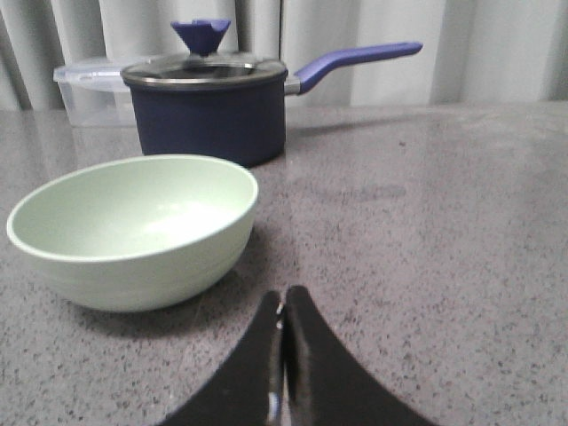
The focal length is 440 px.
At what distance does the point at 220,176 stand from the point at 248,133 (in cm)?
13.5

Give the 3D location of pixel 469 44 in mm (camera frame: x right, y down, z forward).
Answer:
(272, -229, 639)

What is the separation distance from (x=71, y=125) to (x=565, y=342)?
607 millimetres

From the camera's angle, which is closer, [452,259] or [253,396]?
[253,396]

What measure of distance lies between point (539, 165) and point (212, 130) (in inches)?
12.42

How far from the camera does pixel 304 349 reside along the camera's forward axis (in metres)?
0.08

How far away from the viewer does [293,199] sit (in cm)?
37.3

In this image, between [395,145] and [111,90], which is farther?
[111,90]

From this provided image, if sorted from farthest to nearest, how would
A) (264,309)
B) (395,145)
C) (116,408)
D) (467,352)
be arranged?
(395,145) → (467,352) → (116,408) → (264,309)

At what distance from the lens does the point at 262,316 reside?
9.6 centimetres

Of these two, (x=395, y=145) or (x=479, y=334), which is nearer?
(x=479, y=334)

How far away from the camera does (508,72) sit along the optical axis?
2.120ft

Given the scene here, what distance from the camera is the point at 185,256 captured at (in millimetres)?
206

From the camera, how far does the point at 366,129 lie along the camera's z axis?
55.6 cm

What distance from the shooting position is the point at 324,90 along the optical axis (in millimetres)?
669

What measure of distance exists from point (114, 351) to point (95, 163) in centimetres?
29.5

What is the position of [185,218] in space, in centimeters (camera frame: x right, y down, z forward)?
(-6.9, 1.2, 31.5)

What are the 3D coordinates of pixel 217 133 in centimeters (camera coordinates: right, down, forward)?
(-6.0, -6.5, 41.2)

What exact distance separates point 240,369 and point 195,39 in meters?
0.41

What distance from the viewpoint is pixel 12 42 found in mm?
662

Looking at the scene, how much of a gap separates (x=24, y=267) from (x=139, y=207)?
0.08 meters

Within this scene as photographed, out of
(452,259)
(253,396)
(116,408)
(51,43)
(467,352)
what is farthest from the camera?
(51,43)

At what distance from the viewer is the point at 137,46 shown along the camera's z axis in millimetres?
670
